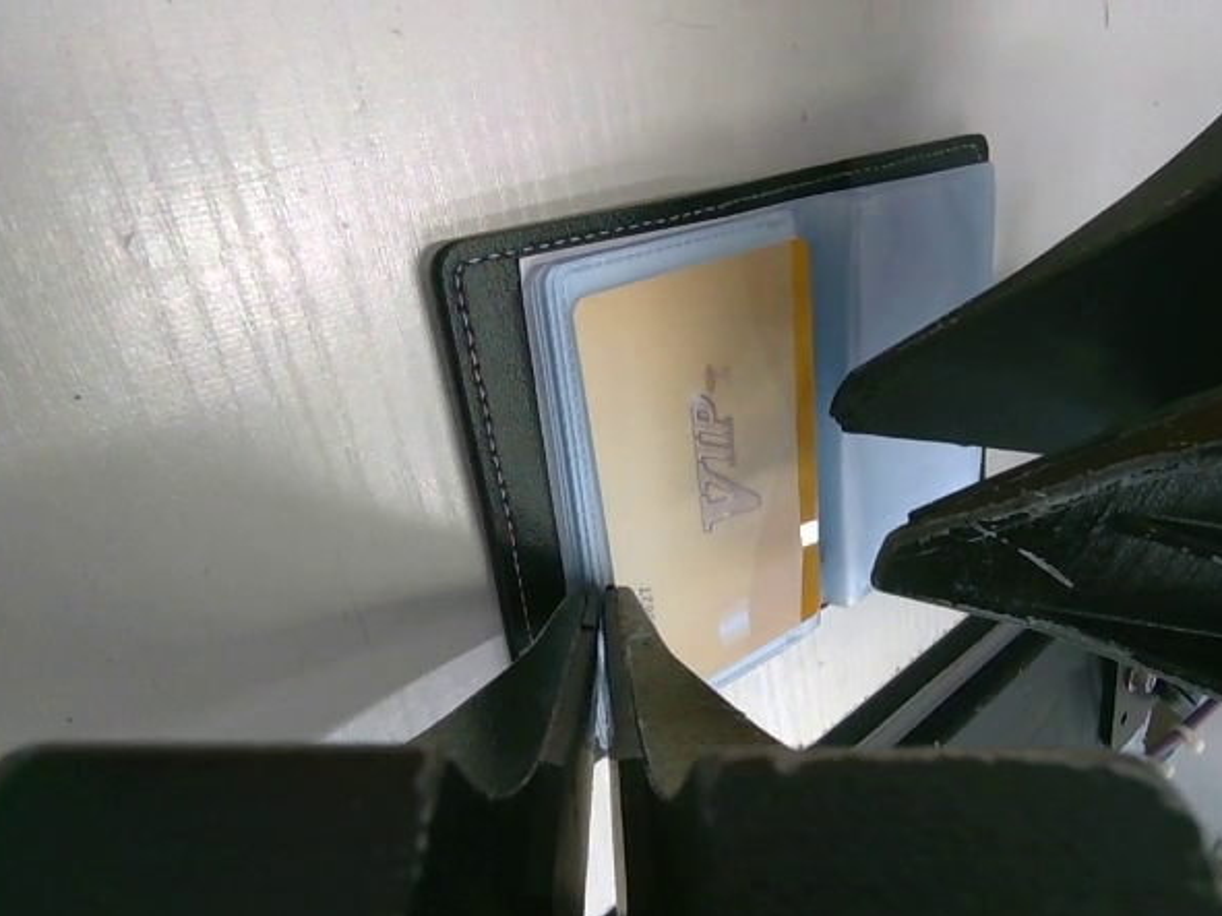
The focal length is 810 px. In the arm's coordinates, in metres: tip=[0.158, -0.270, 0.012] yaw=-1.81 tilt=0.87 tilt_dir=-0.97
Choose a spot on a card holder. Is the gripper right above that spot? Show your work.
Card holder: at (474, 269)
Going straight down, the gripper lands at: (584, 596)
Offset right in the image ≈ -0.023 m
Offset up in the image ≈ 0.058 m
Image right, in the arm's axes = (cos(yaw), sin(yaw)) = (cos(-1.81), sin(-1.81)) = (-0.237, -0.972)
Image up, in the arm's axes = (-sin(yaw), cos(yaw)) = (0.972, -0.237)
Move = offset right × image right + offset up × image up = -0.023 × (-0.237, -0.972) + 0.058 × (0.972, -0.237) = (0.062, 0.009) m
Goal = tip + move = (0.158, -0.270) + (0.062, 0.009) = (0.220, -0.261) m
Length of the move = √(0.062² + 0.009²) = 0.063 m
Lined up (within 0.02 m)? 0.063 ≥ 0.02, so no
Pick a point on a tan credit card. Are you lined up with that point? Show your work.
Tan credit card: at (695, 356)
Going straight down, the gripper lands at: (584, 596)
Offset right in the image ≈ 0.017 m
Offset up in the image ≈ 0.044 m
Image right, in the arm's axes = (cos(yaw), sin(yaw)) = (cos(-1.81), sin(-1.81)) = (-0.237, -0.972)
Image up, in the arm's axes = (-sin(yaw), cos(yaw)) = (0.972, -0.237)
Move = offset right × image right + offset up × image up = 0.017 × (-0.237, -0.972) + 0.044 × (0.972, -0.237) = (0.039, -0.027) m
Goal = tip + move = (0.158, -0.270) + (0.039, -0.027) = (0.197, -0.297) m
Length of the move = √(0.039² + (-0.027)²) = 0.047 m
Lined up (within 0.02 m)? 0.047 ≥ 0.02, so no
